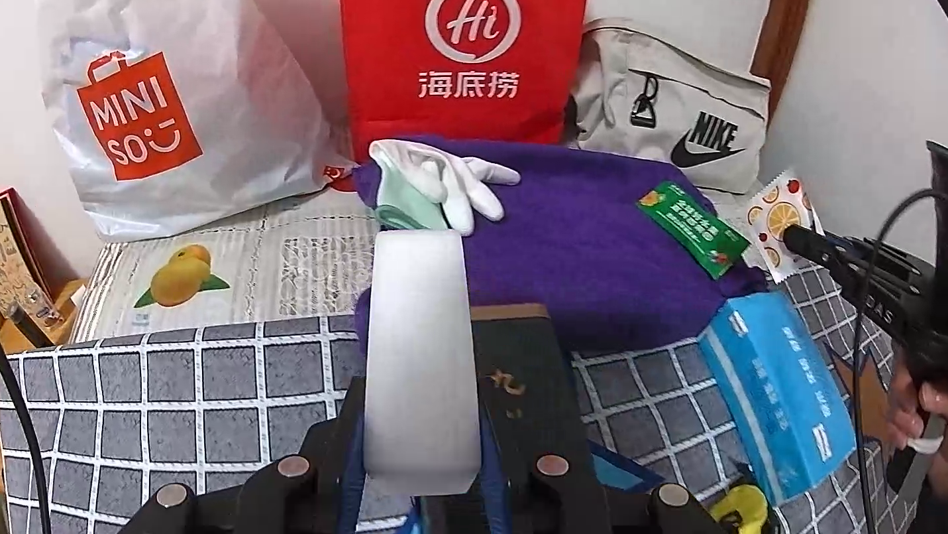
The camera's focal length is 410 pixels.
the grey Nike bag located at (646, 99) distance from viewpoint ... 36.9 centimeters
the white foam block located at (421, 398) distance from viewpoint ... 10.2 centimeters
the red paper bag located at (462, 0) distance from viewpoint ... 28.4 centimeters
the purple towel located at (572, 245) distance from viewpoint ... 33.6 centimeters
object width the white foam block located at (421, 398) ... 2.9 centimeters
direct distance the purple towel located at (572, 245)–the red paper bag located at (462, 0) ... 23.5 centimeters
